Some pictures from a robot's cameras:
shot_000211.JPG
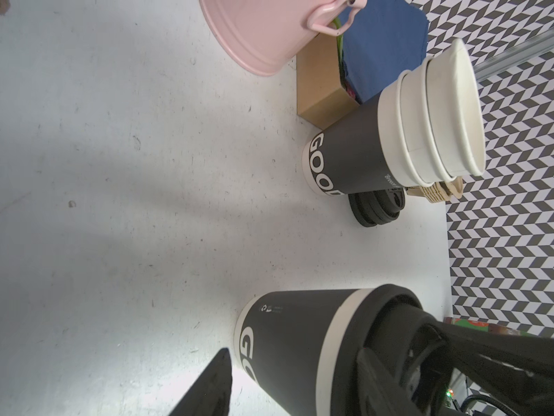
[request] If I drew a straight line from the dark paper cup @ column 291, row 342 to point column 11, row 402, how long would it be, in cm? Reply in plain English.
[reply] That's roughly 13.0 cm.
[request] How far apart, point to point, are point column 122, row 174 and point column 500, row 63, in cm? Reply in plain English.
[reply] Straight line: 91.7 cm.
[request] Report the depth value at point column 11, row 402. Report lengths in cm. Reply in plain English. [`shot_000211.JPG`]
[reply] Approximately 10.4 cm.
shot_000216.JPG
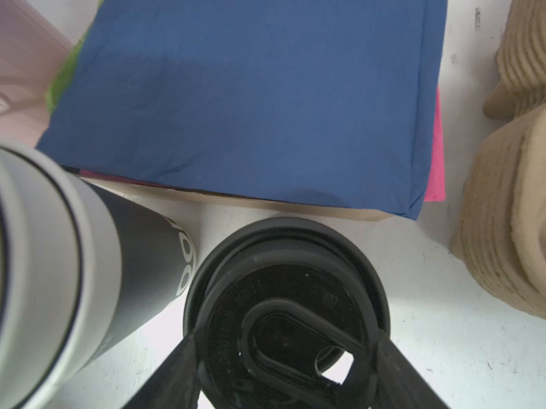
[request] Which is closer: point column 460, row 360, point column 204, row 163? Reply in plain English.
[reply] The closer one is point column 204, row 163.
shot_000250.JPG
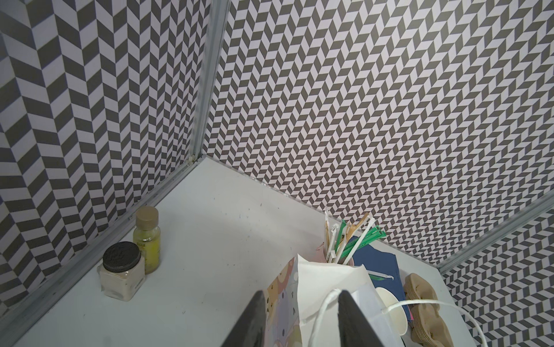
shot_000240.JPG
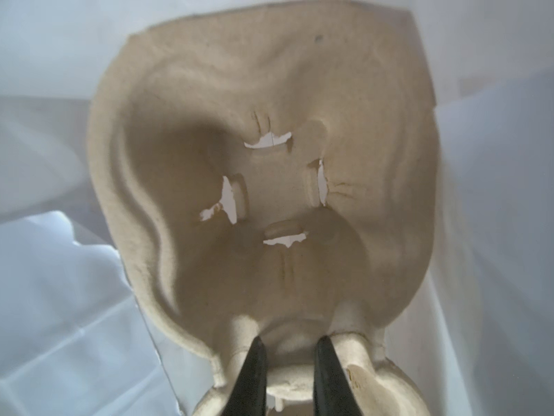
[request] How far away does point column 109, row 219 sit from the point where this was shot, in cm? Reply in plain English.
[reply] Close to 7.6 cm.
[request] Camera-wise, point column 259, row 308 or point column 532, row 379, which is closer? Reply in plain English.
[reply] Point column 259, row 308, by the look of it.
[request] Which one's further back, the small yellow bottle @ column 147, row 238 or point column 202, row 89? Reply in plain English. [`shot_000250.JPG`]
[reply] Point column 202, row 89 is the farther one.
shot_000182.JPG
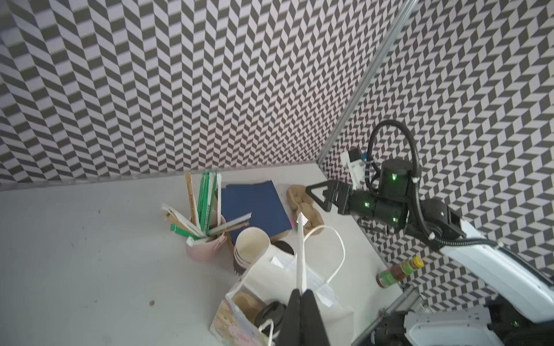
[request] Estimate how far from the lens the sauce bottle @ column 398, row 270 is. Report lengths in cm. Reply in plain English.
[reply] About 70.7 cm from the camera.
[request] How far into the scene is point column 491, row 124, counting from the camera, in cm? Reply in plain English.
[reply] It's 57.9 cm away.
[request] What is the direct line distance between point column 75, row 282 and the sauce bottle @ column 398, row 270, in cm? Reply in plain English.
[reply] The distance is about 91.3 cm.
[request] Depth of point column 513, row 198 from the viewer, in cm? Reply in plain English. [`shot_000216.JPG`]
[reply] Looks like 11.2 cm.
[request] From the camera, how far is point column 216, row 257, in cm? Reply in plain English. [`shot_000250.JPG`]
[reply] Maybe 46.8 cm.
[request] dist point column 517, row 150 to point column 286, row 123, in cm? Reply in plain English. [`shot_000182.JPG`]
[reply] It's about 73.1 cm.
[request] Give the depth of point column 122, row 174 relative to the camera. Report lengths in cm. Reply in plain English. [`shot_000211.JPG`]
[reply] Roughly 14.8 cm.
